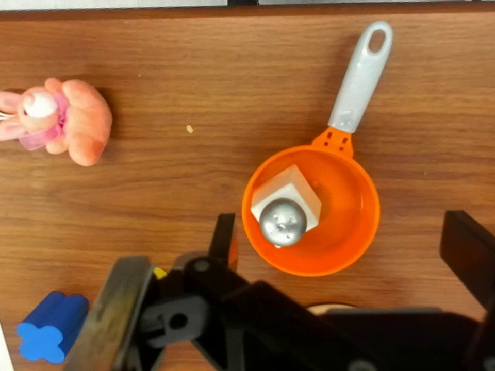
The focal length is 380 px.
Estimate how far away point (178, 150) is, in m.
0.27
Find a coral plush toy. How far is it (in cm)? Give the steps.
Position in the image: (56, 117)
Edges: (29, 150), (50, 78)
Span in the image = √((50 − 29)² + (150 − 78)²) = 75 px
Real span ≈ 4.9 cm
Distance from the camera = focal length × real span ÷ span in the image = 380 × 4.9 ÷ 75 = 24.8 cm
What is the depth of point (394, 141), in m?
0.26
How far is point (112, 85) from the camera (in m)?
0.26
